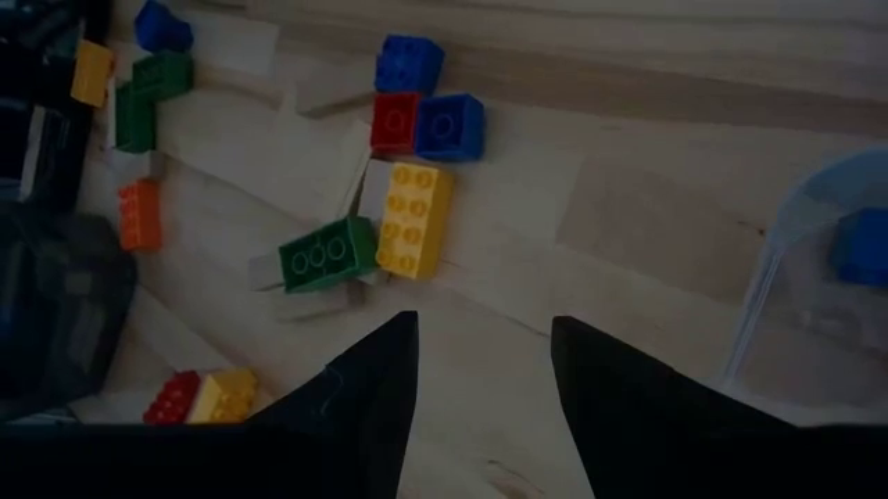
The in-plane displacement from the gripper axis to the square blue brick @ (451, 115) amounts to 0.009 meters to the left and 0.039 meters up.
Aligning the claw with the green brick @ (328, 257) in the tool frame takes 0.083 meters to the left and 0.044 meters down.
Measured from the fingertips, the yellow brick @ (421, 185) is 0.156 meters away.
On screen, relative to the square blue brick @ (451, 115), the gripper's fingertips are lower.
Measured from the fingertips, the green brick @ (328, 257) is 0.185 meters away.
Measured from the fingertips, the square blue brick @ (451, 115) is 0.164 meters away.
